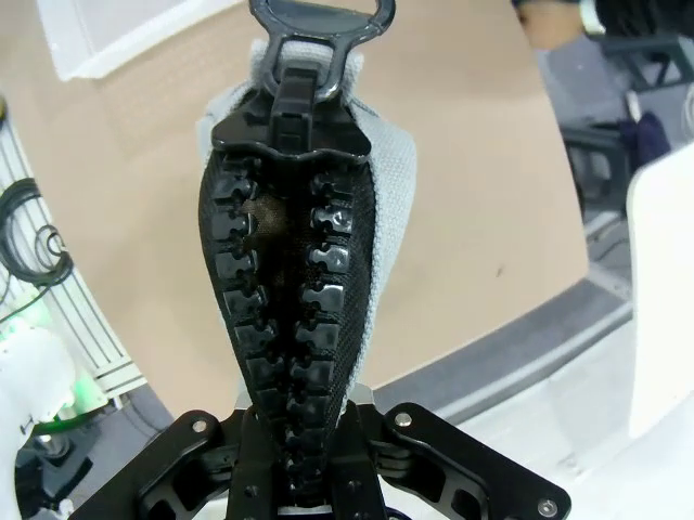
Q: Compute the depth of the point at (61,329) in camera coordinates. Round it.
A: Roughly 51 centimeters
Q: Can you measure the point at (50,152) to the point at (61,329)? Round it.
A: Roughly 29 centimeters
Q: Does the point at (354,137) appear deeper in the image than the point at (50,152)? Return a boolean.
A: False
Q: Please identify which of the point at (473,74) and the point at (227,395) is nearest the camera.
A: The point at (473,74)
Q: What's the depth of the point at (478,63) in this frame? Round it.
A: Roughly 36 centimeters
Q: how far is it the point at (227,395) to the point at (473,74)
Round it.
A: Roughly 46 centimeters
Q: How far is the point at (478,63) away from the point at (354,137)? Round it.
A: Roughly 35 centimeters
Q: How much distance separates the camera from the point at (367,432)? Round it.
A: Roughly 10 centimeters
